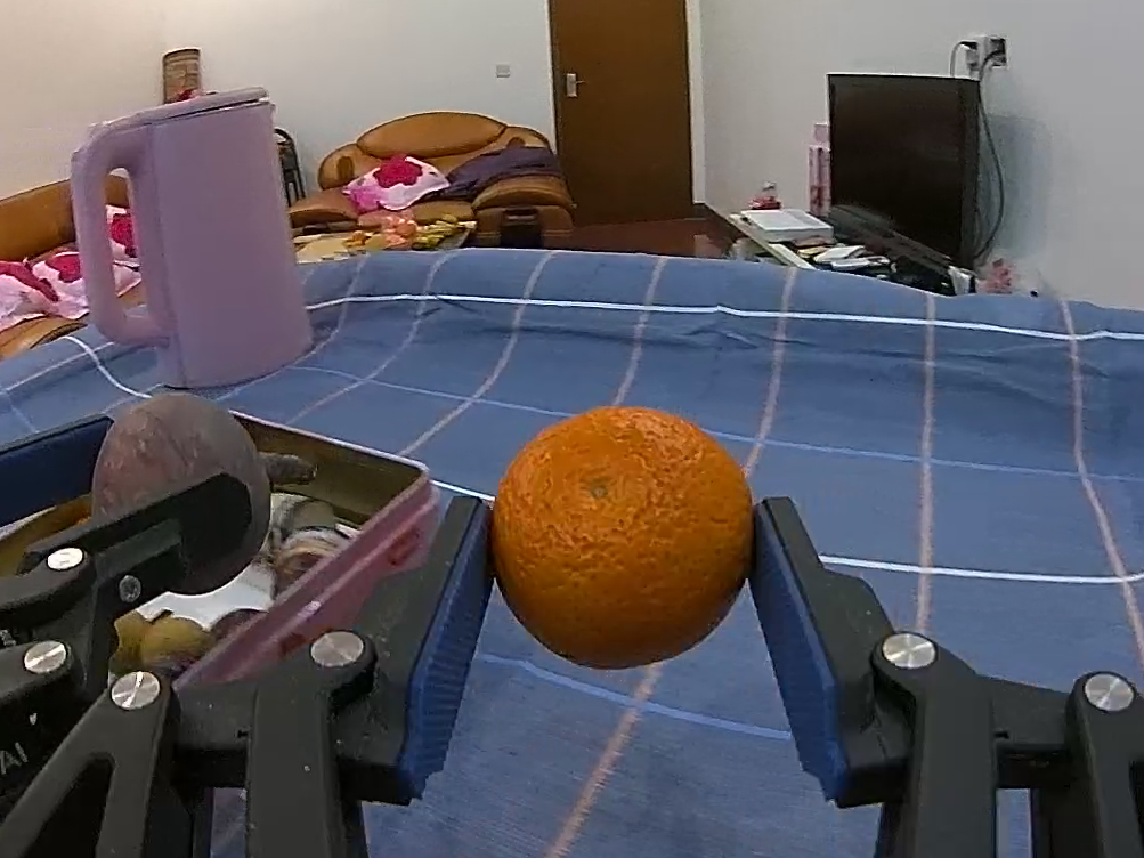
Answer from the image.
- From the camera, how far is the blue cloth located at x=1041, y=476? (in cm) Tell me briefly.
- The z-distance from the camera to the blue cloth located at x=1041, y=476 is 30.2 cm.
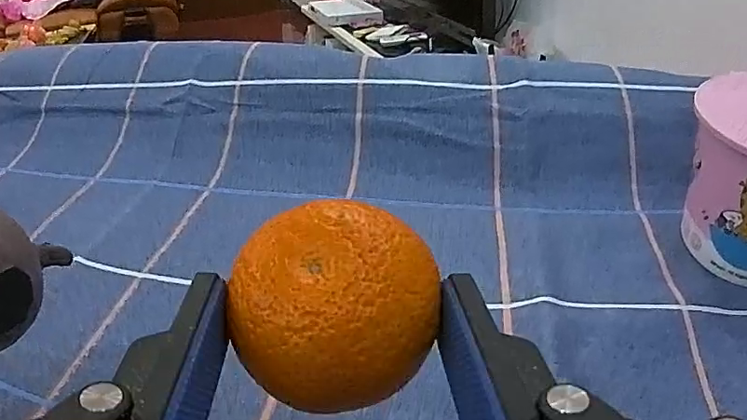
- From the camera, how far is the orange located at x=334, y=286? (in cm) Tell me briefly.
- The z-distance from the camera to the orange located at x=334, y=286 is 10.4 cm.
